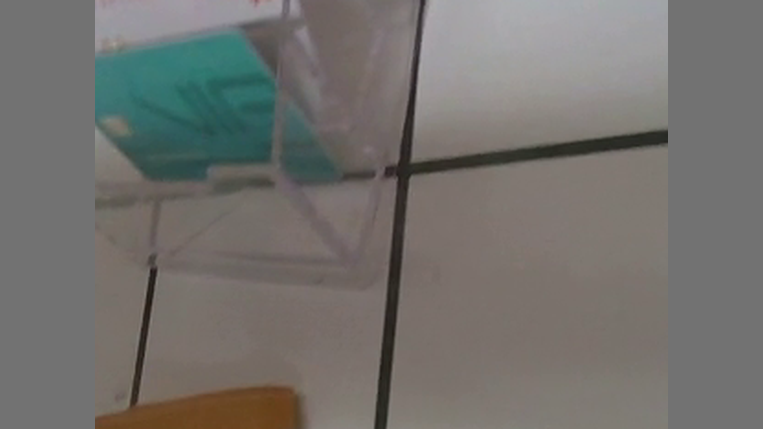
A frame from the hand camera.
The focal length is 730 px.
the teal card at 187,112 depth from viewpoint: 8.2in
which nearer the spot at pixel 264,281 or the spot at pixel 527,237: the spot at pixel 527,237
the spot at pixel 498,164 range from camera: 7.4in
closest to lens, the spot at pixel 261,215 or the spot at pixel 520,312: the spot at pixel 520,312
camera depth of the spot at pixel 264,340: 8.4in
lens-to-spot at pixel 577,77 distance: 7.2in
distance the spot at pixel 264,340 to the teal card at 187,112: 2.8in
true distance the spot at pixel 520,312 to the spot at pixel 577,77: 2.3in
